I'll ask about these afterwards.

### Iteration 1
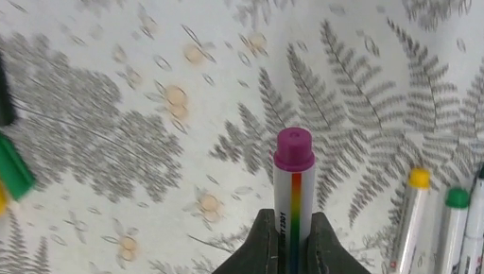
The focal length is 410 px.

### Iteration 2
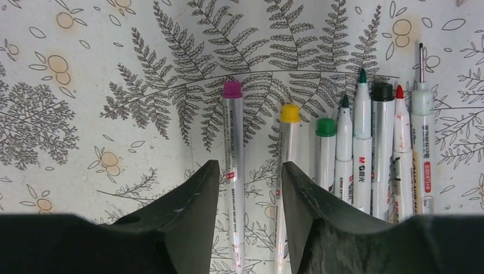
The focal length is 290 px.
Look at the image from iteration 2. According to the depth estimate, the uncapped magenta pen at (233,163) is 0.170 m from the camera.
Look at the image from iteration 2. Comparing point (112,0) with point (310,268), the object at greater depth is point (112,0).
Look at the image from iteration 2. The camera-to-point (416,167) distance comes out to 0.153 m.
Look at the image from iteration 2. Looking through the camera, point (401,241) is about 0.036 m away.
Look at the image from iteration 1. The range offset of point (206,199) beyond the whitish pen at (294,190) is 0.123 m.
